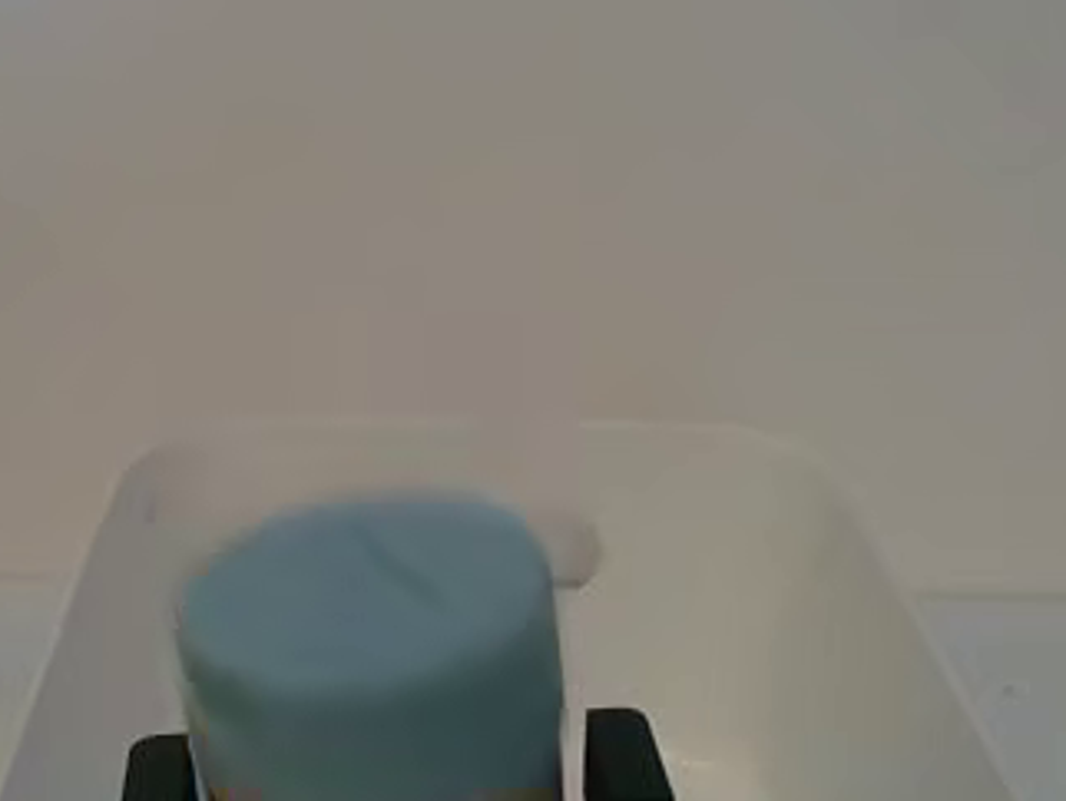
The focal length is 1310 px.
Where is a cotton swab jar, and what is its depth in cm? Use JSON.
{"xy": [372, 643], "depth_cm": 13.4}
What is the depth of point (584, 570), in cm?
38.7
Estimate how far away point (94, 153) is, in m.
0.417
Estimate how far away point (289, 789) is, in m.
0.137
